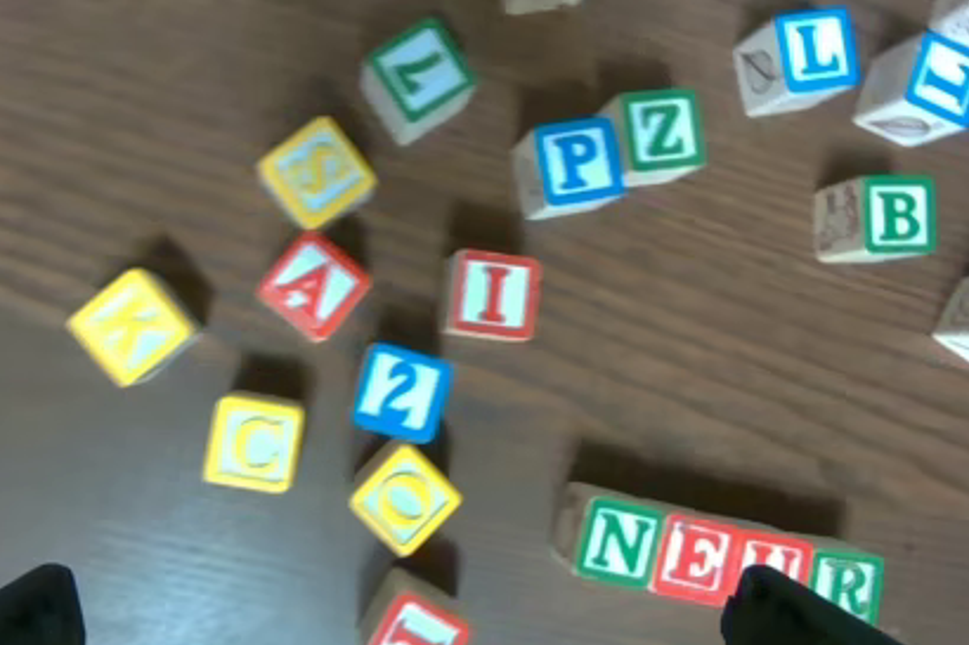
**Working up from the photo's lower edge, would the yellow block at (133,327) be met sooner than the blue-lettered cube at (568,161)?**
yes

**If the photo is flipped horizontally, on which side of the blue-lettered cube at (568,161) would the yellow block at (133,327) appear: left or right?**
right

**Were the blue-lettered cube at (568,161) and the yellow block at (133,327) swapped, would the camera then see the yellow block at (133,327) to the left or right of the blue-lettered cube at (568,161)?**
right

